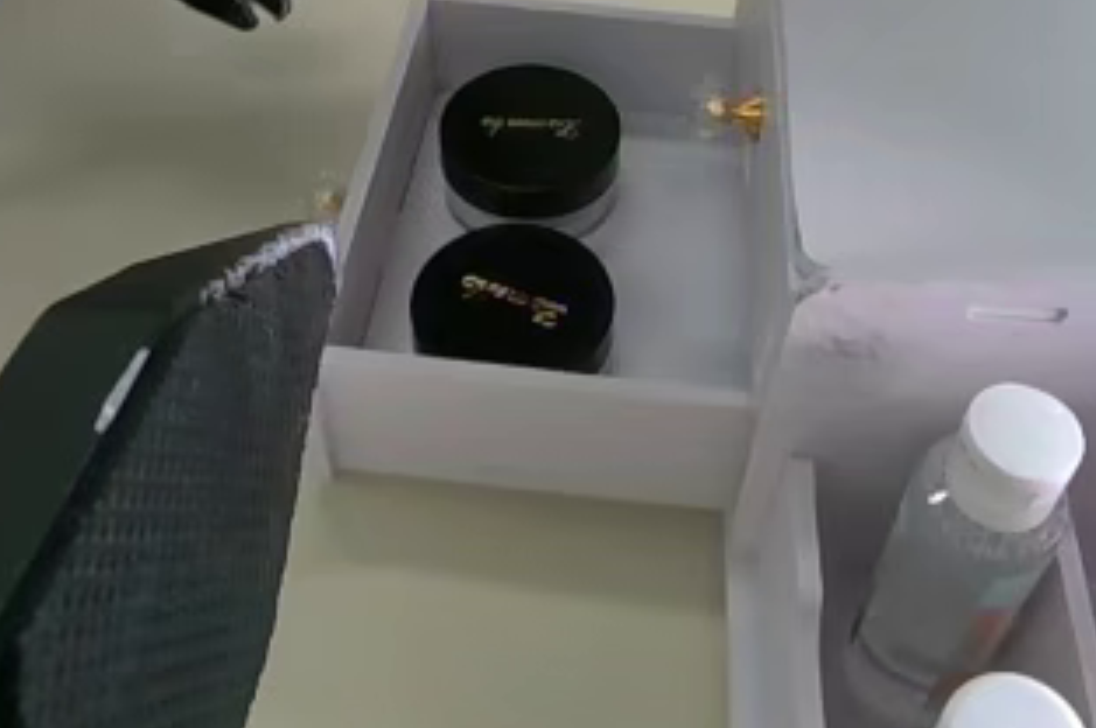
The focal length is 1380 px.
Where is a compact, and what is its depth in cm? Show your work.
Position in the image: (530, 134)
Edges: (438, 140), (616, 153)
Size in the image = sqrt((616 - 438)**2 + (153 - 140)**2) = 178 px
Physical size ~ 5.1 cm
Depth = focal length * physical size / size in the image = 1380 * 5.1 / 178 = 39.5 cm
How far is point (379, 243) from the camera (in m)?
0.383
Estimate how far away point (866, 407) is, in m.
0.299
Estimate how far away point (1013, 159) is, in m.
0.305
